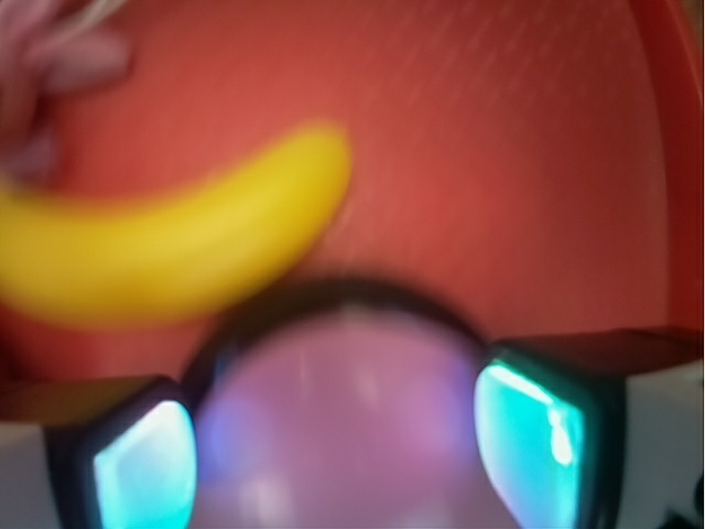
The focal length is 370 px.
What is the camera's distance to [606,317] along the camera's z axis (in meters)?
0.103

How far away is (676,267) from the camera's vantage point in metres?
0.101

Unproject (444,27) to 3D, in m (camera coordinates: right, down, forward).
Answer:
(0.029, -0.064, 0.093)

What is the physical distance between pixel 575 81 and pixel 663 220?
0.165 feet

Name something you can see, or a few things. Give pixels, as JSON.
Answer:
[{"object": "yellow banana", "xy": [166, 259]}]

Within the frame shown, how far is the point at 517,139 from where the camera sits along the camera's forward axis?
0.097 metres

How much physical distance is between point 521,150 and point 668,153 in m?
0.049

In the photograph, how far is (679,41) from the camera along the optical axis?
0.290 feet

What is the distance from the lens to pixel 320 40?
0.090m

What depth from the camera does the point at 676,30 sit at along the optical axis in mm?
88

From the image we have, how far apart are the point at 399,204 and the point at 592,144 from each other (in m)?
0.060

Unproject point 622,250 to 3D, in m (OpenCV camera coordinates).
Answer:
(0.085, -0.006, 0.102)

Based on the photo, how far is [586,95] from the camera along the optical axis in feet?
0.320

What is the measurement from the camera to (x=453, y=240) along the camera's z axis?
9.7cm

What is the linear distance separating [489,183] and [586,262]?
0.123 ft
